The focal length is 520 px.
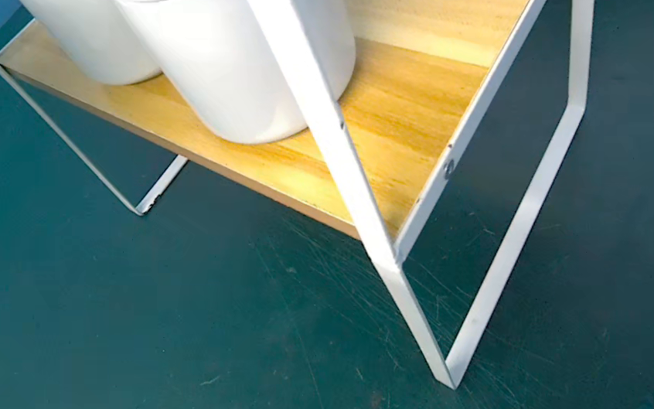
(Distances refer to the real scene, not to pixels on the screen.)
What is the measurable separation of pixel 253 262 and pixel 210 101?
0.20 metres

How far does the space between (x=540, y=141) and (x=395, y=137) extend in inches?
8.30

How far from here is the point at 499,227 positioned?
13.56 inches

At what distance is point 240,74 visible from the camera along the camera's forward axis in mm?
184

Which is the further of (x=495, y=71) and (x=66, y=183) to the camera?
(x=66, y=183)

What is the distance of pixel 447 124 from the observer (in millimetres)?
196

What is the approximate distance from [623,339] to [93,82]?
12.59 inches

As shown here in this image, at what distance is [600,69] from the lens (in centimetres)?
38.5

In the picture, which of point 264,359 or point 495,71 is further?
point 264,359

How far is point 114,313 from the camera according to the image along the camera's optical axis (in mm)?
404

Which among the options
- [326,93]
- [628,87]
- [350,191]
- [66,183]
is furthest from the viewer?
[66,183]

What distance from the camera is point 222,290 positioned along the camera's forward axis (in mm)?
385

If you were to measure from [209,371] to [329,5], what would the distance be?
25.1 centimetres

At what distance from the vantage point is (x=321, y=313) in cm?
35.2

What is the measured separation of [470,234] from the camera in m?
0.35

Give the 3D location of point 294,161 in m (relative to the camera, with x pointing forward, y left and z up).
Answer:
(0.210, 0.013, 0.017)

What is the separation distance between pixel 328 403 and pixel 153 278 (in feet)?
0.57

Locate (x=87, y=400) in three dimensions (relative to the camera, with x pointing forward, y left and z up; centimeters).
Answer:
(37.0, 16.8, -12.8)

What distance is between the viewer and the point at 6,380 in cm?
40.0

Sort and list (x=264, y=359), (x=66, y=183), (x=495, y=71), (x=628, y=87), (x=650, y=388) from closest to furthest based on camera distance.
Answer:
(x=495, y=71)
(x=650, y=388)
(x=264, y=359)
(x=628, y=87)
(x=66, y=183)

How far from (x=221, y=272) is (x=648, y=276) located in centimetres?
28.0

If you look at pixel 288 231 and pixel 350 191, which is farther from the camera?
pixel 288 231

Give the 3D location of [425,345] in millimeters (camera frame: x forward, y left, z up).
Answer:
(252, -48, -63)
